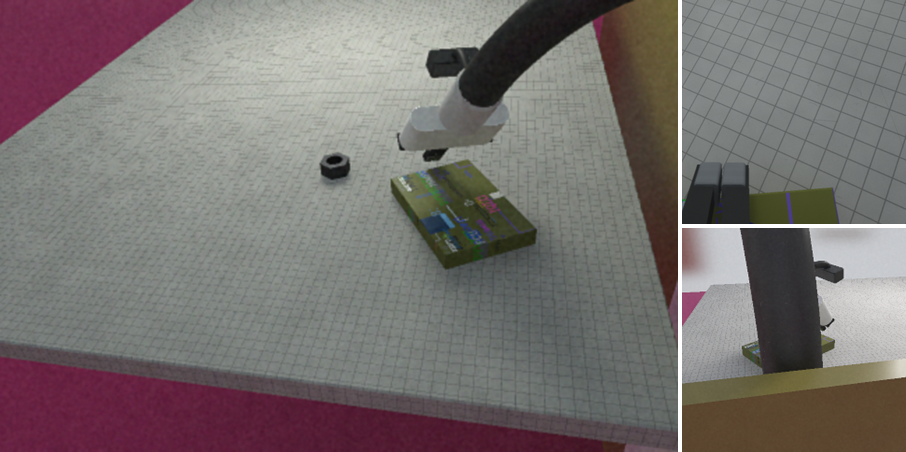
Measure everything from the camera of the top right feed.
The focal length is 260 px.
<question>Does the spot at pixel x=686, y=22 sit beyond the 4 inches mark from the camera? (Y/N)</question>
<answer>Y</answer>
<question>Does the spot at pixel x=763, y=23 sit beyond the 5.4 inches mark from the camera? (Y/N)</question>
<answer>Y</answer>
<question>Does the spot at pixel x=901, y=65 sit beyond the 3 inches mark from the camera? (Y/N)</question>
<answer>Y</answer>
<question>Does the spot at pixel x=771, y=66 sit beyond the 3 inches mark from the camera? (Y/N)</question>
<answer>Y</answer>
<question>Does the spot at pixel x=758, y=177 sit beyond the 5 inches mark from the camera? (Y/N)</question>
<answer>Y</answer>
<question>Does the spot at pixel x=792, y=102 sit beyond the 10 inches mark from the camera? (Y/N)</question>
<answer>N</answer>
